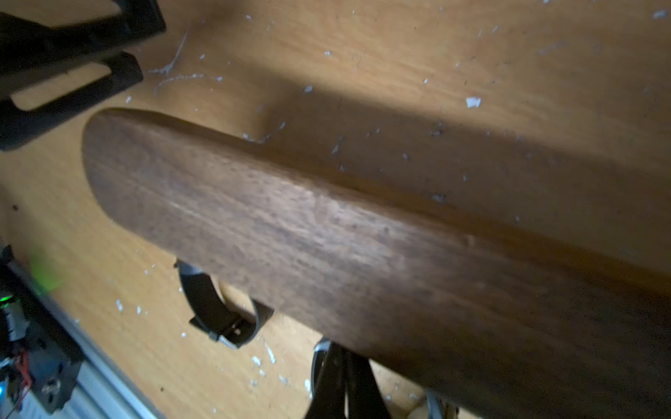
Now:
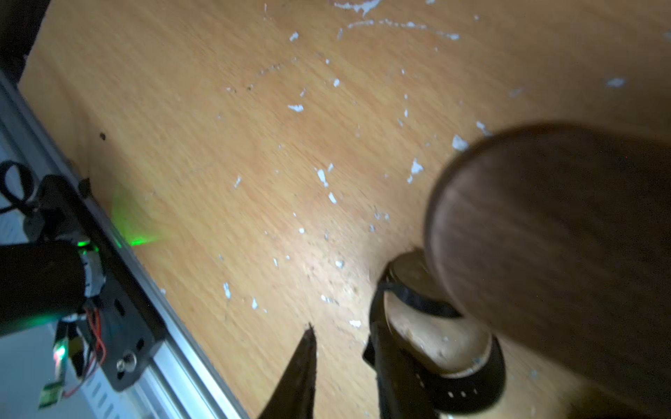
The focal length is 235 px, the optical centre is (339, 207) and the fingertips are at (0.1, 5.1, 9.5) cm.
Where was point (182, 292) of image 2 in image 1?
[90, 317]
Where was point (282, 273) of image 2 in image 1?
[152, 279]
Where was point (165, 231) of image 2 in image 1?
[71, 272]
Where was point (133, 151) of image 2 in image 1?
[38, 213]
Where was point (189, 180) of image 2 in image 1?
[80, 226]
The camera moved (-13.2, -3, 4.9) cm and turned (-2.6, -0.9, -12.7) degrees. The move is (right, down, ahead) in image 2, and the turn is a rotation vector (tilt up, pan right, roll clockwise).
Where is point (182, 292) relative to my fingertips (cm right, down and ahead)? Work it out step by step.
Match in image 1: (90, 317)
Lens distortion: small
With the camera's turn undone = (90, 317) rotated by (2.6, 0.9, 12.7) degrees = (85, 248)
Disparity in x = 85 − 182 = -97 px
Pixels from centre = 85 − 339 = -254 px
Depth = (focal length × move right − pixels from centre × move ahead) ÷ disparity = (235 × (-13.2) − (-254) × 4.9) ÷ (-97) = (-3102 − (-1244.6)) ÷ (-97) = -1857.4 ÷ (-97) = 19.1 cm
Right of the camera ≈ -12.8 cm
Down from the camera ≈ 6.5 cm
From the fingertips = (right, down, depth) − fingertips = (-12.8, 6.5, 19.1) − (0.1, 5.1, 9.5) = (-12.9, 1.4, 9.6) cm
Would closing now pinch that exact spot? no
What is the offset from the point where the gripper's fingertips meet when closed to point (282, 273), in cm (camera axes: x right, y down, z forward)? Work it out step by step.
Match in image 1: (152, 279)
Lens distortion: small
With the camera's turn undone = (152, 279) rotated by (2.6, 0.9, 12.7) degrees = (150, 225)
Disparity in x = 150 − 282 = -132 px
Pixels from centre = 150 − 339 = -189 px
Depth = (focal length × move right − pixels from centre × move ahead) ÷ disparity = (235 × (-13.2) − (-189) × 4.9) ÷ (-132) = (-3102 − (-926.1)) ÷ (-132) = -2175.9 ÷ (-132) = 16.5 cm
Right of the camera ≈ -4.0 cm
Down from the camera ≈ 4.3 cm
From the fingertips = (right, down, depth) − fingertips = (-4.0, 4.3, 16.5) − (0.1, 5.1, 9.5) = (-4.1, -0.8, 7.0) cm
Would closing now pinch that exact spot? no
